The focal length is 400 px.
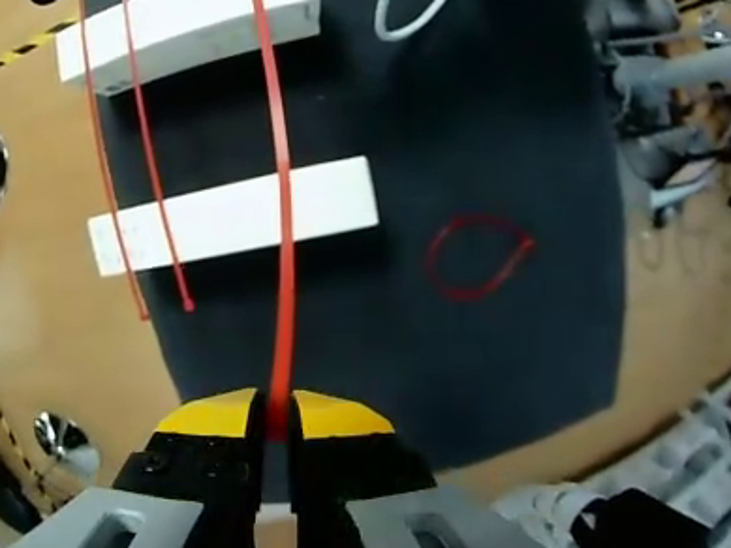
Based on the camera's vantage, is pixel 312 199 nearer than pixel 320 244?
Yes

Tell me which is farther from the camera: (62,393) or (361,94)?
(62,393)

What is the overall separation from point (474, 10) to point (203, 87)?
360 millimetres

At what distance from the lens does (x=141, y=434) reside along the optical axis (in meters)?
1.367

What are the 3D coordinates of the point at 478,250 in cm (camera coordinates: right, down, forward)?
(14.4, -2.6, 49.3)

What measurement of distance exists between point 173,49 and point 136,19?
53 mm

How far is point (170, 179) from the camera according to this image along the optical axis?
424mm

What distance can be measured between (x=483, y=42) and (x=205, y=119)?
36.4 centimetres

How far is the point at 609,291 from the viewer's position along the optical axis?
535 millimetres

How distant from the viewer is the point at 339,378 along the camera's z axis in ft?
1.683

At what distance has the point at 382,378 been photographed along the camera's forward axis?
520 mm

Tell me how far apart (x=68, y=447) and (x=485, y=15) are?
6.885 ft

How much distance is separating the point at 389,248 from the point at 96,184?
1146 mm

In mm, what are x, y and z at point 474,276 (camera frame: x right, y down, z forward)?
(141, 6, 501)

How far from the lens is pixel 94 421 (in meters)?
1.332

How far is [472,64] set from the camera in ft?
1.431

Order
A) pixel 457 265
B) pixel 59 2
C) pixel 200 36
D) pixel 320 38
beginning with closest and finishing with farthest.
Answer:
pixel 200 36
pixel 320 38
pixel 457 265
pixel 59 2

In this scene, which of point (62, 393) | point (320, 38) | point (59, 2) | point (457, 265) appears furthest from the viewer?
point (62, 393)

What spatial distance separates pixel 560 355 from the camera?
550 mm

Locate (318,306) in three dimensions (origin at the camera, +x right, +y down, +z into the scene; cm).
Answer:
(-5.7, 4.0, 48.5)

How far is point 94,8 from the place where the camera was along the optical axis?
1.137ft

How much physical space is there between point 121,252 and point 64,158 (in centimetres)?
114.5

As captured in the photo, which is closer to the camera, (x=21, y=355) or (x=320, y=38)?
(x=320, y=38)
